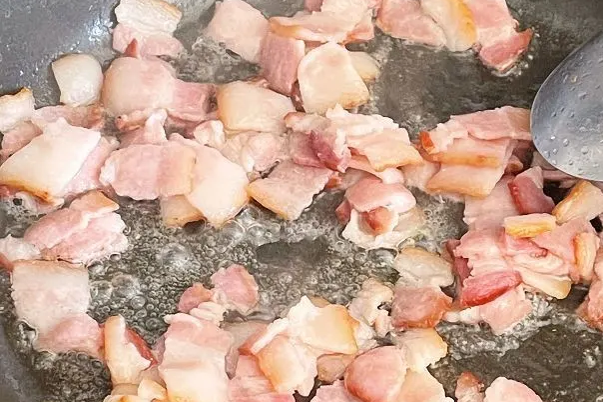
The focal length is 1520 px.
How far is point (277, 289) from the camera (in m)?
0.505
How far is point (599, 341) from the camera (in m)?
0.502
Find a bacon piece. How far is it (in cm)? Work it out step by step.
Position in the image: (152, 91)
Opposite edges: (104, 81), (209, 103)
Apparent size = √((209 − 104)² + (103 − 81)²) = 107 px
Physical size ≈ 3.8 cm
Distance from the camera = focal length × physical size ÷ apparent size = 1520 × 3.8 ÷ 107 = 54.0 cm
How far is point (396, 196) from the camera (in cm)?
51.5
